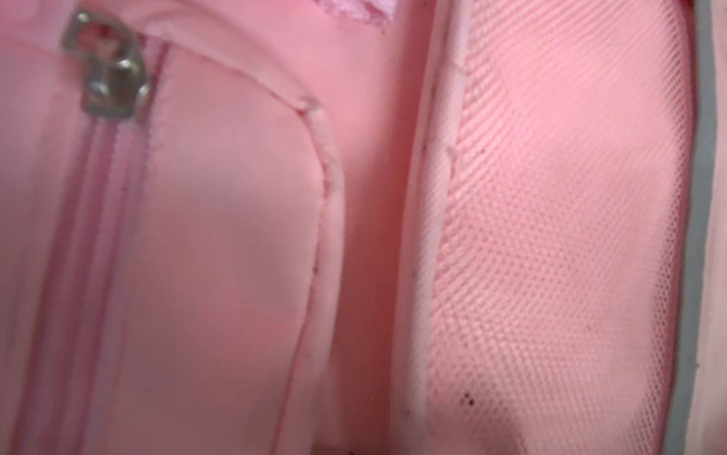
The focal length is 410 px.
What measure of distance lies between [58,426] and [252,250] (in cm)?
3.7

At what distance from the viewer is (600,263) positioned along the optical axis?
0.103m

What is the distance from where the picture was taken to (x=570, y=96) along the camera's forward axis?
10.1 centimetres

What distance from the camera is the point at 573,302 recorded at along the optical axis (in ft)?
0.321

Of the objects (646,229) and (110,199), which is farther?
(646,229)

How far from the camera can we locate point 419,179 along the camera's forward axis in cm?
8.4

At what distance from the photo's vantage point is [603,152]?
0.346 ft

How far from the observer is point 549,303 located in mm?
94

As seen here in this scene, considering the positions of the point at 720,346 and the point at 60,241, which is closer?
the point at 60,241

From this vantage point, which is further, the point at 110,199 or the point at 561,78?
the point at 561,78

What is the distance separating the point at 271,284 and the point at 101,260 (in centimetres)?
2.5

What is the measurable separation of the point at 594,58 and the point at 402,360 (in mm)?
91

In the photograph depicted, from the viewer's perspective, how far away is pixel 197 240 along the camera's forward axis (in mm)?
78

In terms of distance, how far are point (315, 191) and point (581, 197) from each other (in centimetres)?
6.8

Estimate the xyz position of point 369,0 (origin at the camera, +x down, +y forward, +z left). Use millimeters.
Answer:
(-43, 89, -2)

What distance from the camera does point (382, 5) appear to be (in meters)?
0.089

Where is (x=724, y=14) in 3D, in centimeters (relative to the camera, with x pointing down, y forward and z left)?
(-7.2, 13.0, -13.0)
